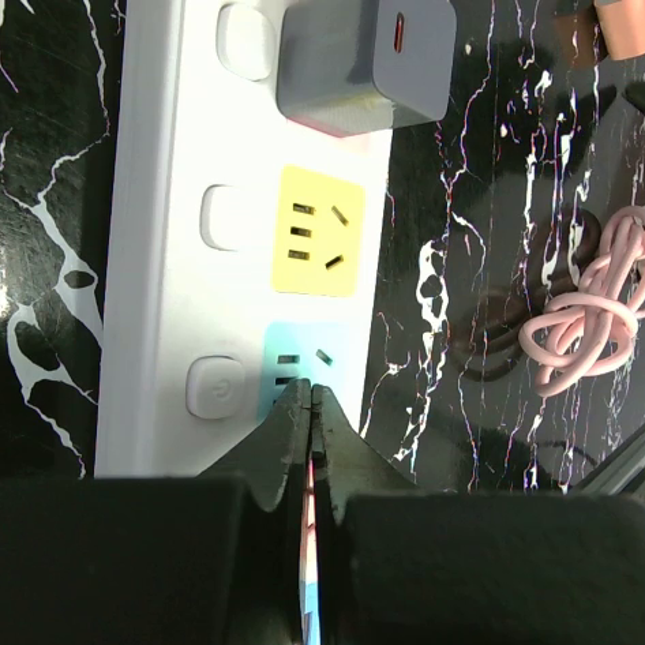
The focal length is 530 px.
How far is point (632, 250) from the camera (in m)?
0.344
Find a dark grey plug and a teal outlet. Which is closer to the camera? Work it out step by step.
Dark grey plug: at (366, 64), depth: about 11.4 cm
Teal outlet: at (308, 351), depth: about 15.3 cm
Comparison: 11.4 < 15.3
Closer to the camera: dark grey plug
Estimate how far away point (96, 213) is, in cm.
13.7
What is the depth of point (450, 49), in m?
0.129
